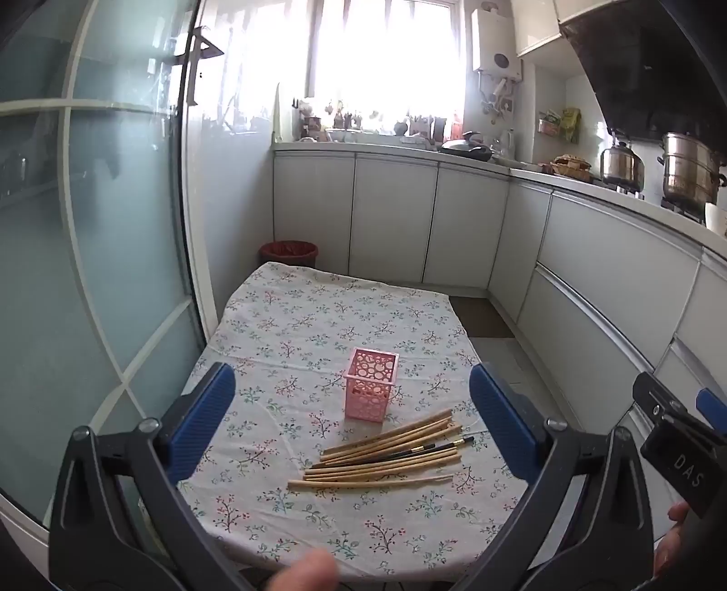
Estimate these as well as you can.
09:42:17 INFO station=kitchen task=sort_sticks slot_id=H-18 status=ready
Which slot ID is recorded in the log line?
H-18

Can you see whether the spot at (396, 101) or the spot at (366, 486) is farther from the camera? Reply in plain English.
Of the pair the spot at (396, 101) and the spot at (366, 486), the one farther out is the spot at (396, 101).

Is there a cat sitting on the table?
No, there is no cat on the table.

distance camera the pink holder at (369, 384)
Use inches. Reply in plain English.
Looking through the camera, the pink holder at (369, 384) is about 15.2 inches away.

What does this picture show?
A gripper faces a table with a floral cloth, where a pink perforated holder stands near a bunch of thin sticks in a kitchen with white cabinets.

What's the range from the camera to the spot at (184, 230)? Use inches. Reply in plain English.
The spot at (184, 230) sits 17.2 inches from the camera.

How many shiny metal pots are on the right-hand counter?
Two pots

